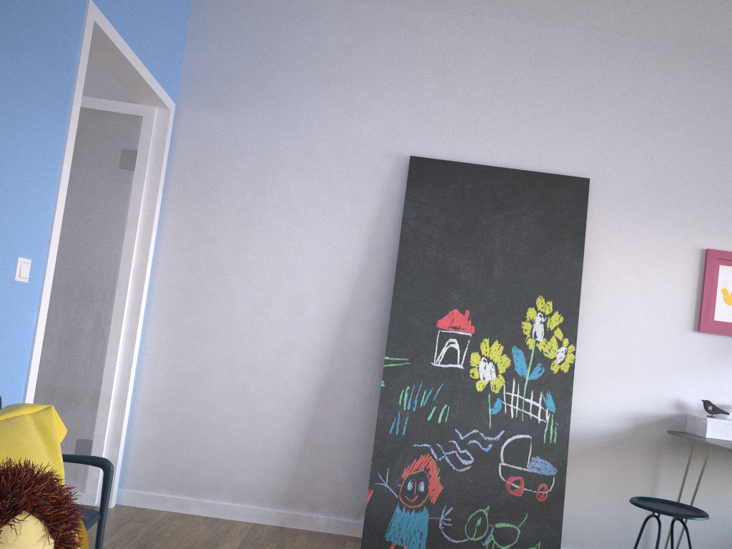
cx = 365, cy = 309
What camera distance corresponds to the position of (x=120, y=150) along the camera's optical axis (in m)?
3.29

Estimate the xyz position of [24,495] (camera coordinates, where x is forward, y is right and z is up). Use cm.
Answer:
(79, -42, -23)

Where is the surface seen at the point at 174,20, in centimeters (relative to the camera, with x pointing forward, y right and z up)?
(324, -98, 148)

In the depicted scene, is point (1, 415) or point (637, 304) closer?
point (1, 415)

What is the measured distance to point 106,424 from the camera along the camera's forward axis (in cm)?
320

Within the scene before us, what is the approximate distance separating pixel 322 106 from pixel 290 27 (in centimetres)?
47

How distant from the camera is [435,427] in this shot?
3140 millimetres

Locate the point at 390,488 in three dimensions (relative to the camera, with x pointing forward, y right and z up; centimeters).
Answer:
(309, 12, -88)

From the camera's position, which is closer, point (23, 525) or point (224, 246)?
point (23, 525)

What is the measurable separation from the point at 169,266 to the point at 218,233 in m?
0.31

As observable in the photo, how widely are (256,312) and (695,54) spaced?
2.74 meters

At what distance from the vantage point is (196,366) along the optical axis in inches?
131

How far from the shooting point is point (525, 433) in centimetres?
314

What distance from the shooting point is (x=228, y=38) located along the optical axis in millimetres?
3436

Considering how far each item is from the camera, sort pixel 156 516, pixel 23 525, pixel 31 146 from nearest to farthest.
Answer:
pixel 23 525, pixel 31 146, pixel 156 516

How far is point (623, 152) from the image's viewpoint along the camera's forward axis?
338 centimetres

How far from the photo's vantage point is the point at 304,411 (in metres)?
3.32

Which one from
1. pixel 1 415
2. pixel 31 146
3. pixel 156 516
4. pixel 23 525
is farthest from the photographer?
pixel 156 516

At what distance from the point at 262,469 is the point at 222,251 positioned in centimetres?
116

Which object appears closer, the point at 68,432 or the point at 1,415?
the point at 1,415

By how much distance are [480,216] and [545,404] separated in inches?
40.0

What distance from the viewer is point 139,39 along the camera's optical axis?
2.84 m

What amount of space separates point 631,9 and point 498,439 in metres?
2.16
